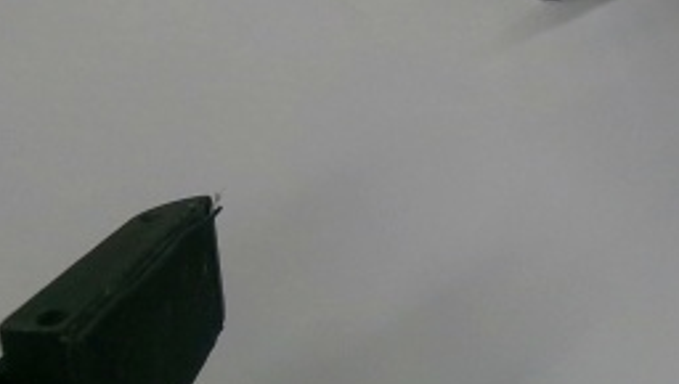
Relative to the camera, the surface at (149, 70) sits at a depth of 304 millimeters.
The depth of the surface at (497, 184) is 237 millimeters.
The photo places the surface at (433, 160) at a depth of 249 millimeters.
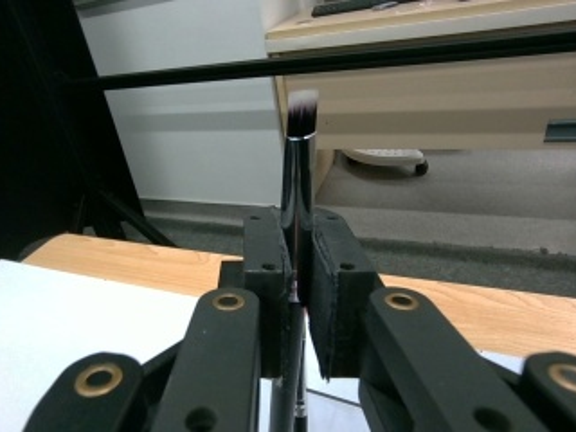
Relative to the camera, the surface at (546, 398) sits at a depth of 55 millimeters.
The depth of the surface at (188, 207) is 1735 millimeters.
The photo places the surface at (211, 245) at a depth of 1546 millimeters.
